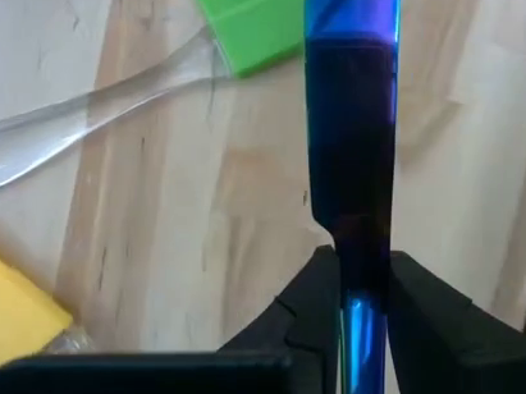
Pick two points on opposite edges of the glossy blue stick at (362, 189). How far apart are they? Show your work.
True size ≈ 1.8 cm
Edge pixels: (310, 188), (392, 191)
Apparent size = √((392 - 310)² + (191 - 188)²) = 82 px
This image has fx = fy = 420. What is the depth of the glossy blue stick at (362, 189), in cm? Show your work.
Distance = focal length · true size / apparent size = 420 · 1.8 / 82 = 9.2 cm
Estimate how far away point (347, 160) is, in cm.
8.9
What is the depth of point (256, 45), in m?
0.149
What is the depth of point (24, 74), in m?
0.140
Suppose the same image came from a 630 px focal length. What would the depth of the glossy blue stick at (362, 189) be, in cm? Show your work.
Distance = focal length · true size / apparent size = 630 · 1.8 / 82 = 13.8 cm
